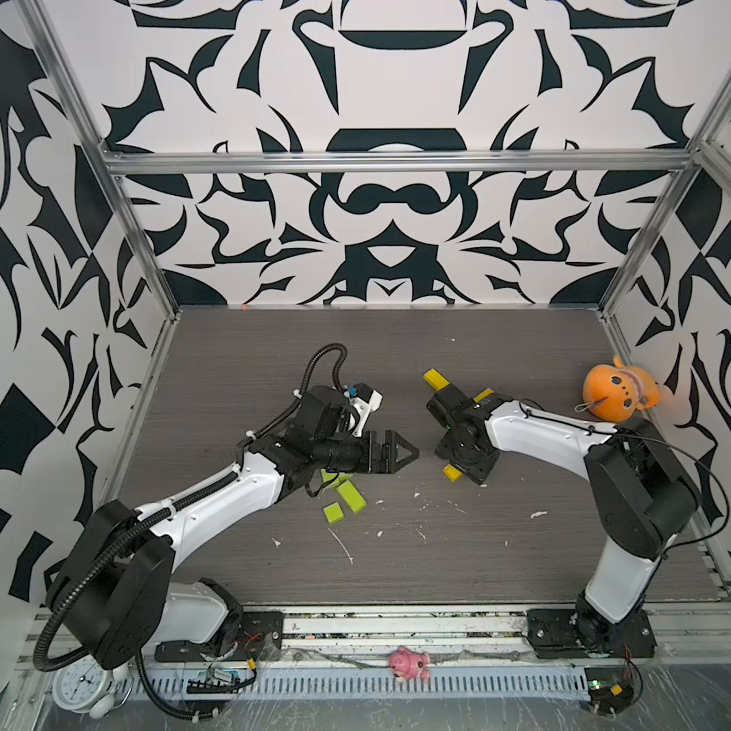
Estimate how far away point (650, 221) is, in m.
1.053
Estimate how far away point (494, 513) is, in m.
0.889
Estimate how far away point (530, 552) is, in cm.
84.5
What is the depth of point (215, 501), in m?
0.511
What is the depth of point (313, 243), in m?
1.114
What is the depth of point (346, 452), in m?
0.711
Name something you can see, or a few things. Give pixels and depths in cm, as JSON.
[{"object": "green block", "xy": [347, 491], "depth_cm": 90.2}, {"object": "small green cube", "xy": [332, 511], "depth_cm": 88.0}]
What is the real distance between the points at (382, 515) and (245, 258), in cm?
68.8
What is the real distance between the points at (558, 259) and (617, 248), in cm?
14.0
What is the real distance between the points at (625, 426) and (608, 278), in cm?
81.5
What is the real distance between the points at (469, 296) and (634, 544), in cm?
85.4
